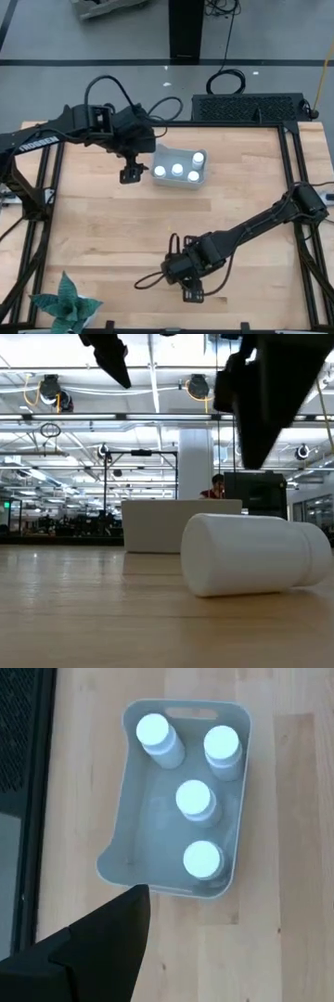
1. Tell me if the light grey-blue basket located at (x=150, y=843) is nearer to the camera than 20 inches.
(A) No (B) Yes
(B)
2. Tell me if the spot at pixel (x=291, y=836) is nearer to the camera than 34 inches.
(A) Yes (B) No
(A)
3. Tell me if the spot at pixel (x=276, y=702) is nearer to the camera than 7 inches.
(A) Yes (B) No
(B)
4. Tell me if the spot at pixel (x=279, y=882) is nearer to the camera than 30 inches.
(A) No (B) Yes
(B)
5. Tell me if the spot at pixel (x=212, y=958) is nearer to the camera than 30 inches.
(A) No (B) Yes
(B)
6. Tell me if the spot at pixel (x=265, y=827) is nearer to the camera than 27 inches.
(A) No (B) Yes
(B)
